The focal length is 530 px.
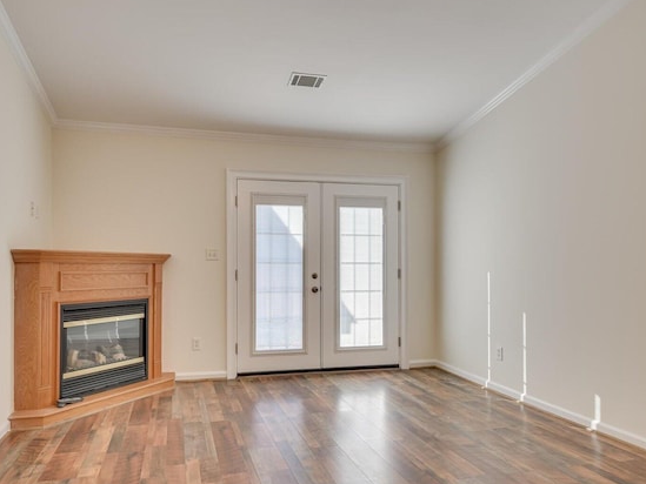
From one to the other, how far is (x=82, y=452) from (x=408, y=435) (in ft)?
6.34

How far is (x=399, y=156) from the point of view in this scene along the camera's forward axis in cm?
568

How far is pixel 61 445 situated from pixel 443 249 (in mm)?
3897

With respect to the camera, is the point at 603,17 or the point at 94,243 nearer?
the point at 603,17

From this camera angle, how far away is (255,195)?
5.24 meters

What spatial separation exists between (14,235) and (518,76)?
383cm

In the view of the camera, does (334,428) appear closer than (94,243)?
Yes

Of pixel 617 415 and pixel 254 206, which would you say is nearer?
pixel 617 415

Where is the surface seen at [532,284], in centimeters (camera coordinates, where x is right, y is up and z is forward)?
(160, -33, 407)

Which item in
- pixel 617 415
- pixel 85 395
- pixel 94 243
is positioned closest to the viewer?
pixel 617 415

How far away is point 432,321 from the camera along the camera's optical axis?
5735 millimetres

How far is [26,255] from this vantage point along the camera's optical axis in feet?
11.5

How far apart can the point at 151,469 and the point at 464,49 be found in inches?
129

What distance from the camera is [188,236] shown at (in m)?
5.06

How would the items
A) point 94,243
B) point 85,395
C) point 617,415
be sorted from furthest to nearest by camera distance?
1. point 94,243
2. point 85,395
3. point 617,415

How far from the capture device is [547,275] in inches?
153

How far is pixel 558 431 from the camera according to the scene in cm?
341

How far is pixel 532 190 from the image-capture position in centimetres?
408

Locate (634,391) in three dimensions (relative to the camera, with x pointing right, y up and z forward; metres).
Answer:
(1.83, -0.88, 3.13)

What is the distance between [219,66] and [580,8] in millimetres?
2414

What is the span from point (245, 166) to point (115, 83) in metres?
1.52

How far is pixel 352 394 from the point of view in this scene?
444cm

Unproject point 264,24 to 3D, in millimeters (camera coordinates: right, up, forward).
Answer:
(-368, 1363, 3291)
